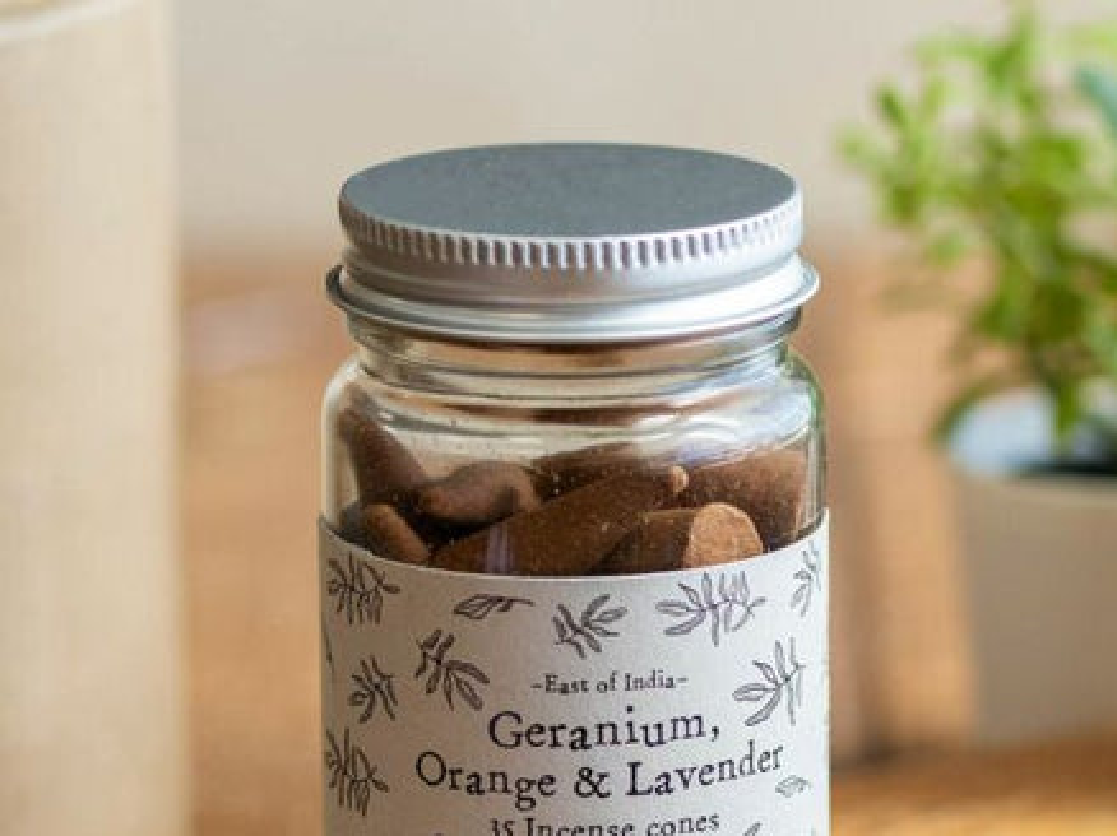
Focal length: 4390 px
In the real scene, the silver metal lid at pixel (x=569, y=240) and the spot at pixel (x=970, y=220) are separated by nine inches, point to point.
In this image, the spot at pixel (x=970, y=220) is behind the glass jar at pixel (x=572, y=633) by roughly eight inches.
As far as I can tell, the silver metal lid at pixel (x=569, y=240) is eighteen inches from the camera.
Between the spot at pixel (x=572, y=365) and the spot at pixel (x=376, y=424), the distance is one inch.
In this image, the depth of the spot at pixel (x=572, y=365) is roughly eighteen inches.
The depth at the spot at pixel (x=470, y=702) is eighteen inches.
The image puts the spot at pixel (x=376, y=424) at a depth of nineteen inches.
